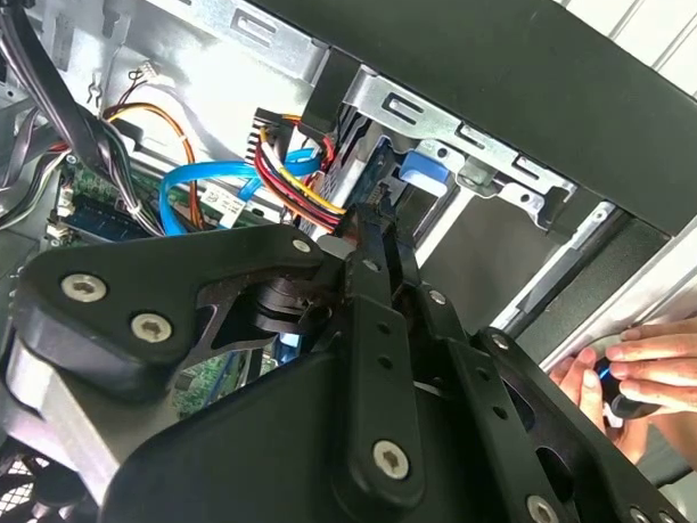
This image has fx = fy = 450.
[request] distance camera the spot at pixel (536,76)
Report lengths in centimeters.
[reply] approx. 12.6 centimeters
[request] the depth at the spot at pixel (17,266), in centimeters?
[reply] approx. 31.8 centimeters
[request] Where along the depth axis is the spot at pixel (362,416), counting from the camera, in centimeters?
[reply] approx. 6.7 centimeters
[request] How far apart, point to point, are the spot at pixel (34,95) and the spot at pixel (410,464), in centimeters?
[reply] approx. 18.5 centimeters
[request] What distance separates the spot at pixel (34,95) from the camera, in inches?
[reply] approx. 6.5 inches
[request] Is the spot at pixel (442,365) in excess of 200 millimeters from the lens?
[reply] no
